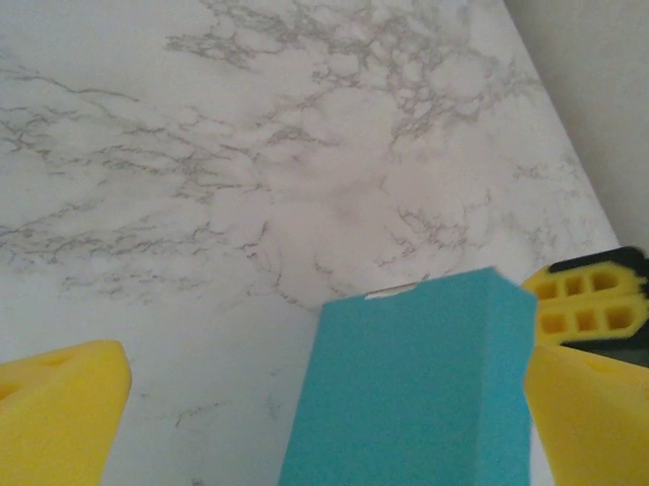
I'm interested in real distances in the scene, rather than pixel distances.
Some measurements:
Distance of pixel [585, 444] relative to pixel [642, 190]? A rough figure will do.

66 cm

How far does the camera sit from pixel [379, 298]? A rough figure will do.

22 cm

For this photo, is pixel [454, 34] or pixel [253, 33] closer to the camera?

Pixel [253, 33]

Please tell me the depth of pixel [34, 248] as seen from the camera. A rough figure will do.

19 cm

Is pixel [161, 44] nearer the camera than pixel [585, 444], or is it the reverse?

Pixel [585, 444]

